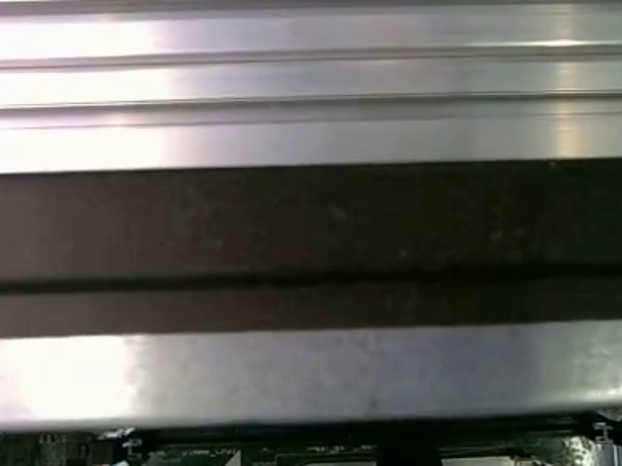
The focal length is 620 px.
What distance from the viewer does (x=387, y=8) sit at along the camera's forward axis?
0.23 meters

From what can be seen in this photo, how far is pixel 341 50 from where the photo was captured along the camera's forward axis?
22.5 cm

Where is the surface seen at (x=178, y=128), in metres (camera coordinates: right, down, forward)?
(-0.048, -0.038, 0.229)

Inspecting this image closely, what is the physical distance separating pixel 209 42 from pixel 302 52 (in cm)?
3.4

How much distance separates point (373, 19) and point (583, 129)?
0.09m

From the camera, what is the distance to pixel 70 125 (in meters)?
0.23

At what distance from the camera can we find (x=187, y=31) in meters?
0.23

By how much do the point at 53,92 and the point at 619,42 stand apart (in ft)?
0.69

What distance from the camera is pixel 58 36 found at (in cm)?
23.2

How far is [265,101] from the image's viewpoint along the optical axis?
228 mm

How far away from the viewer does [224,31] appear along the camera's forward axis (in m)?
0.23

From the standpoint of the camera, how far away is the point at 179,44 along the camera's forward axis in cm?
22.8

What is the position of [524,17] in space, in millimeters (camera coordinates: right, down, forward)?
(80, -81, 221)

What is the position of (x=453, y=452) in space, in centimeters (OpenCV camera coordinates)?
(4.3, 6.7, 18.4)

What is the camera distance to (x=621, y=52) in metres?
0.22

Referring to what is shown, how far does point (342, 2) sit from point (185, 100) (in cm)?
6.8

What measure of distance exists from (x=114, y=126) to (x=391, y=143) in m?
0.10

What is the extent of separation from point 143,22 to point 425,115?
4.29 inches
